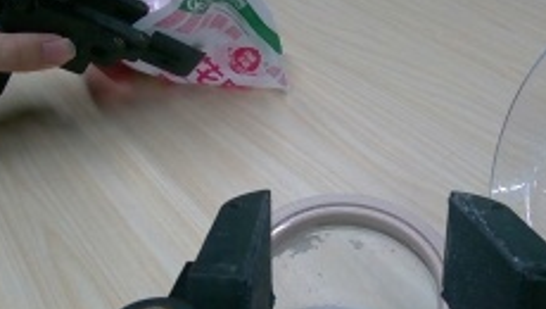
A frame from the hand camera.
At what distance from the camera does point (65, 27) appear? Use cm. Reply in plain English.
Looks like 30.7 centimeters.
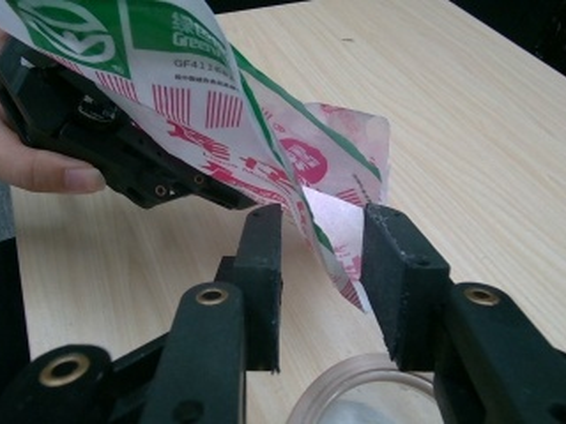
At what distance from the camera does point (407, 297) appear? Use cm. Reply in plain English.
Looks like 7.5 centimeters.
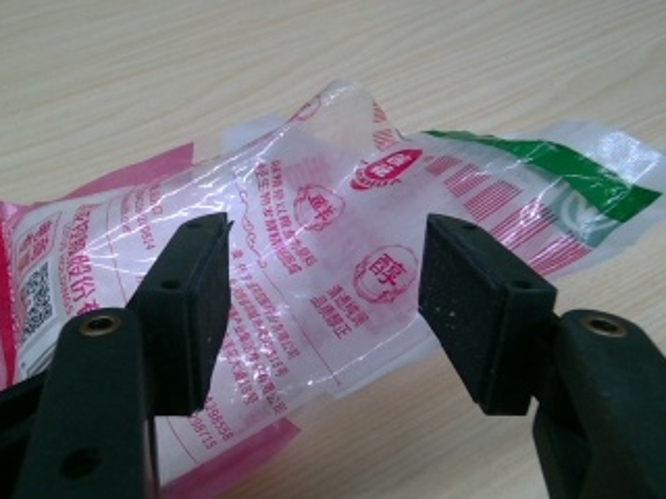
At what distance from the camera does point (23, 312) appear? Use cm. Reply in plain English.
Looks like 14.1 centimeters.
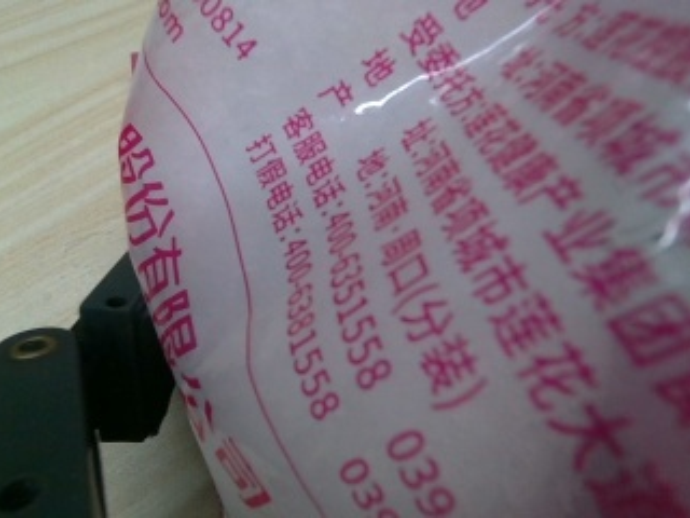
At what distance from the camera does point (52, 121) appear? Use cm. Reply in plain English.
Looks like 12.6 centimeters.
